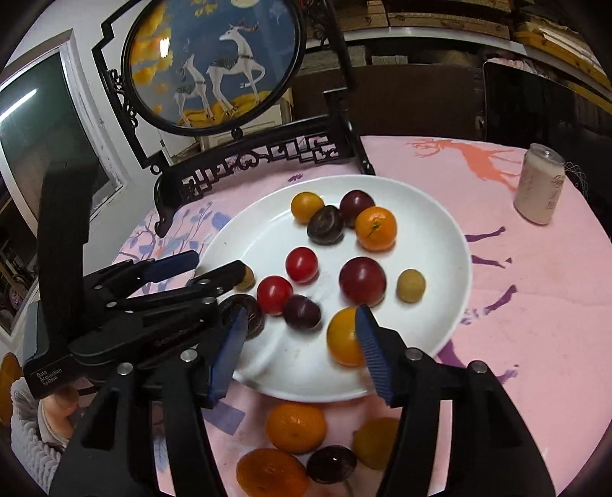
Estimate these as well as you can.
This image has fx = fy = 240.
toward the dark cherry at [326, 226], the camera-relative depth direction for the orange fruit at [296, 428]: farther
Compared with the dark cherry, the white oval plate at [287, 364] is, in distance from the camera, closer.
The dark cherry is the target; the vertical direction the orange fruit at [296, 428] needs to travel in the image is up.
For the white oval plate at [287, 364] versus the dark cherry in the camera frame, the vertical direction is down.
